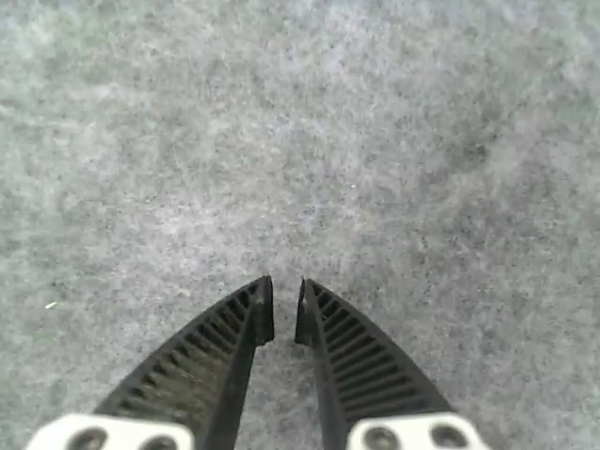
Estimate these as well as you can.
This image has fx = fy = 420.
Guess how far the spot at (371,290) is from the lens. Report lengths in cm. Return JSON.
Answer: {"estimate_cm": 13.9}
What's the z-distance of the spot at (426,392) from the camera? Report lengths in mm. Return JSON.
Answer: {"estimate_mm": 86}
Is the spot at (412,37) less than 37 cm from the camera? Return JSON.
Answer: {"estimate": true}
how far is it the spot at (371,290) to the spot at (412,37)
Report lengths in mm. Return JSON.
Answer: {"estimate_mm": 89}
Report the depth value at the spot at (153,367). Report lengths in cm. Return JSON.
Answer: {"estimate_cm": 8.8}
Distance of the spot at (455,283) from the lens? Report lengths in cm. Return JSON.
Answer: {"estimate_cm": 14.3}
